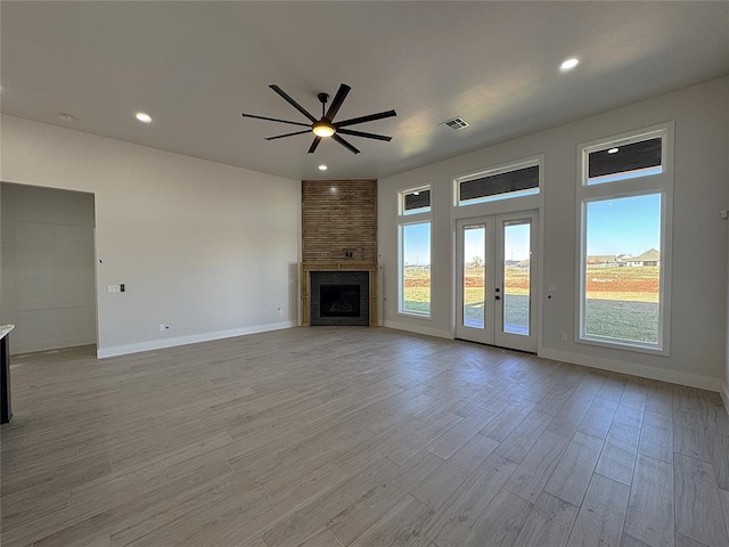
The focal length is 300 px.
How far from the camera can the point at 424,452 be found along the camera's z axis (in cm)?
232

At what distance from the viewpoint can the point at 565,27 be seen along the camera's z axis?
2.60m

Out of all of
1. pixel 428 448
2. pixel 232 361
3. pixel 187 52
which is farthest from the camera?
pixel 232 361

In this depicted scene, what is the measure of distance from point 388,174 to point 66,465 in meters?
6.67

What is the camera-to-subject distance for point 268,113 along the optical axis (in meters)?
4.04

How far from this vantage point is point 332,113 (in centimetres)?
320

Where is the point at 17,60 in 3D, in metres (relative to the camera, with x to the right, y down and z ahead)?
(-3.47, -2.13, 3.00)

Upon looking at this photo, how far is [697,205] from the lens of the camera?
3.53 meters

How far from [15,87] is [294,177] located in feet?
14.3

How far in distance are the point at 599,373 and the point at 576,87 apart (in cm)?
361

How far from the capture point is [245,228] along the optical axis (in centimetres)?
657

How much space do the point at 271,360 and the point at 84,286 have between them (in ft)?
14.1

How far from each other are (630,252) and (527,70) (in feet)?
9.15

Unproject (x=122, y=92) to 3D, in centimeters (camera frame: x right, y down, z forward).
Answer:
(-290, -216, 359)

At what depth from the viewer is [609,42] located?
2.77 metres

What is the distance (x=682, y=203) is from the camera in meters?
3.61

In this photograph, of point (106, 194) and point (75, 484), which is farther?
point (106, 194)

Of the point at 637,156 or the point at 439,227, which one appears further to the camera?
the point at 439,227

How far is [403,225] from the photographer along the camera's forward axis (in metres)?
6.97

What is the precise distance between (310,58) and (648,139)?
4.36m

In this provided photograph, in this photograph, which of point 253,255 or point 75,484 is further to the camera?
point 253,255

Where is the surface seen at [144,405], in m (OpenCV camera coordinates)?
(-2.33, 1.39, 3.17)

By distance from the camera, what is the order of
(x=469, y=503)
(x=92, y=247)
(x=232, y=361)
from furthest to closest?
(x=92, y=247) → (x=232, y=361) → (x=469, y=503)
